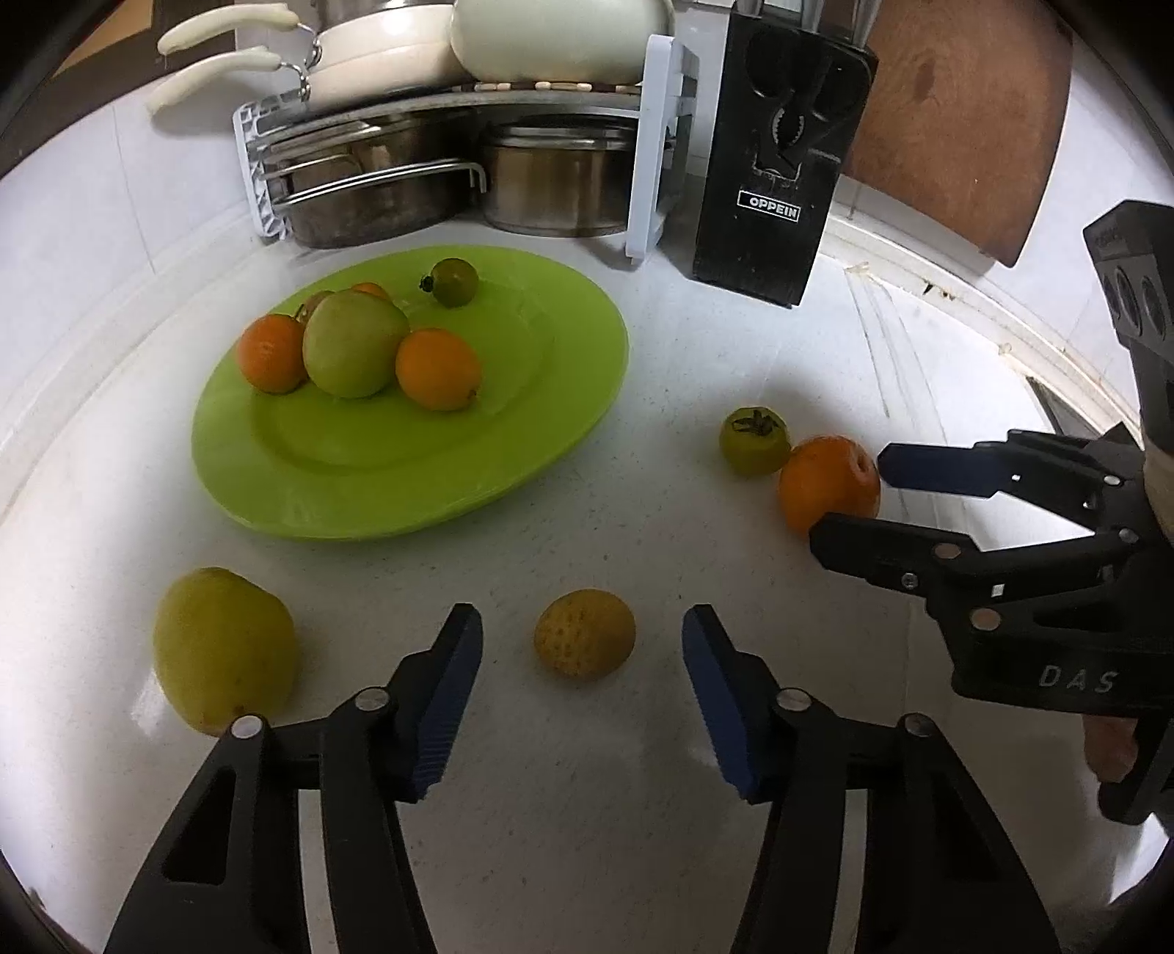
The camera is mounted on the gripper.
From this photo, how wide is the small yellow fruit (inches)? 1.1 inches
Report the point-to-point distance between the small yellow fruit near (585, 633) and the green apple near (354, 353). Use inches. 5.5 inches
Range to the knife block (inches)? 8.1 inches
